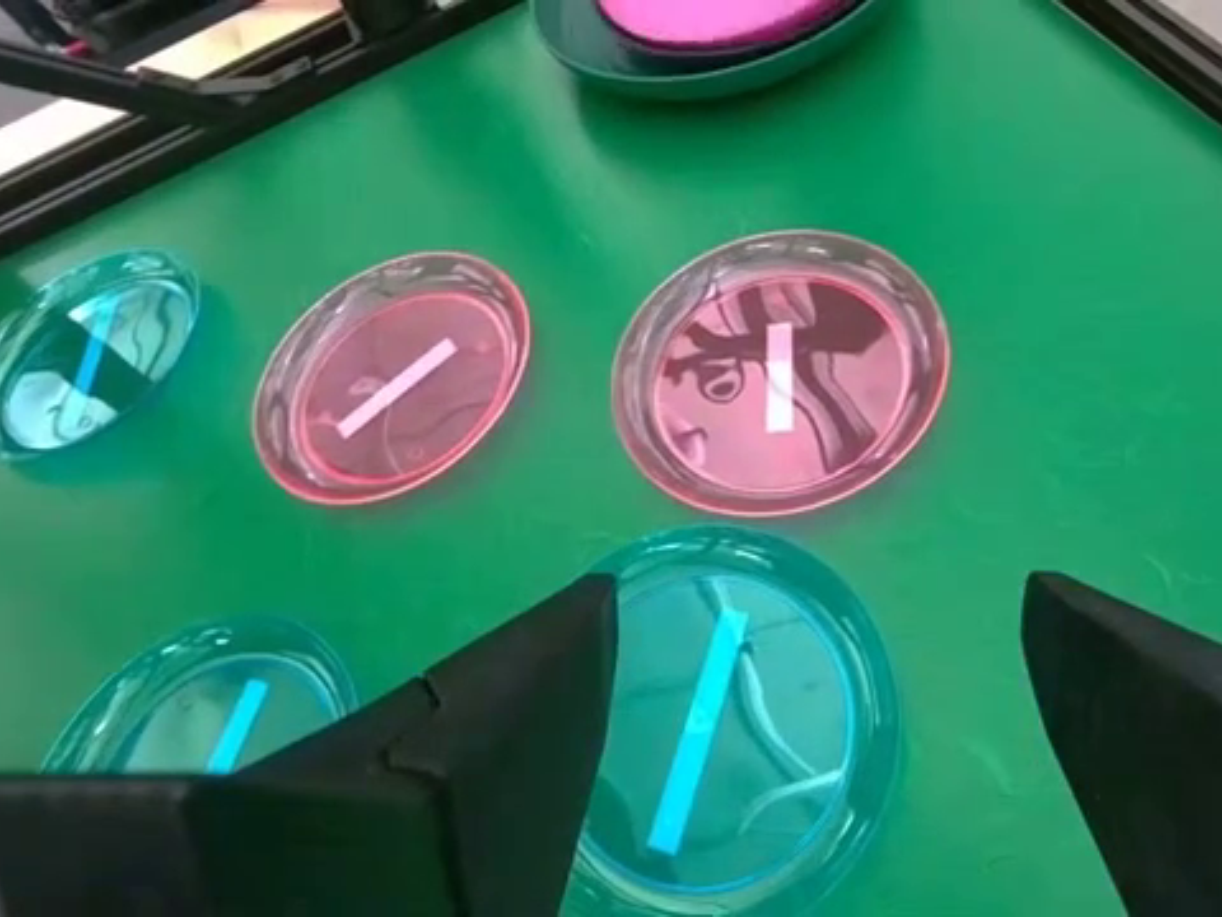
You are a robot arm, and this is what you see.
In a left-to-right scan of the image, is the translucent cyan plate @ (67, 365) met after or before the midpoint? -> before
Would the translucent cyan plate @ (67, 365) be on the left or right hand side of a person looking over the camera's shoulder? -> left
